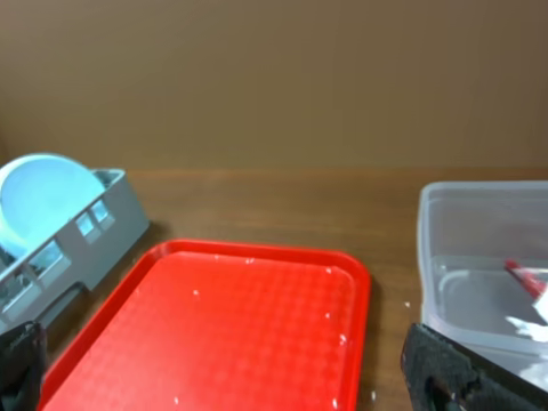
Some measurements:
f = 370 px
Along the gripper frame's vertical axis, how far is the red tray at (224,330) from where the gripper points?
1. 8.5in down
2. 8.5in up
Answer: 1
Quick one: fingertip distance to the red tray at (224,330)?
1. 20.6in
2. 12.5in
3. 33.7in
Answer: 2
